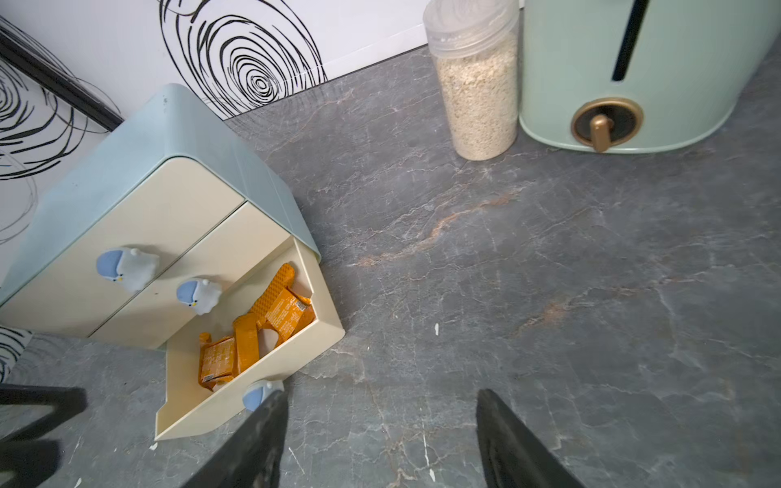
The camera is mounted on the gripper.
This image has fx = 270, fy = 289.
the move, not forward, that aims the claw at the bottom drawer located at <196, 410>, in centimetres? The lateral and vertical move bringing the gripper in line with the bottom drawer located at <196, 410> is 15.3 cm to the left and 12.7 cm down.
How far must I push the gripper forward so the fingertips line up with the bottom drawer located at <196, 410>, in centimetres? The approach-axis offset between the TCP and the bottom drawer located at <196, 410> is 7.9 cm.
